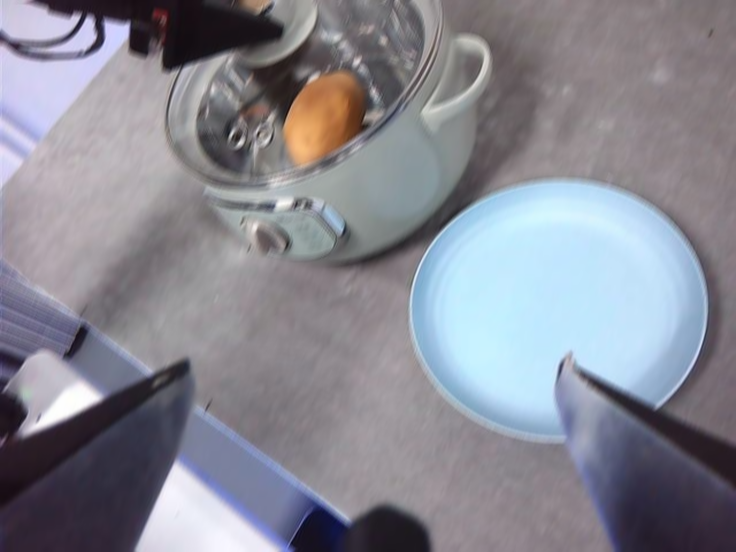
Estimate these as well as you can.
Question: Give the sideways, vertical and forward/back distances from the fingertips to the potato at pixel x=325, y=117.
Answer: 4.2 cm left, then 3.9 cm up, then 32.8 cm forward

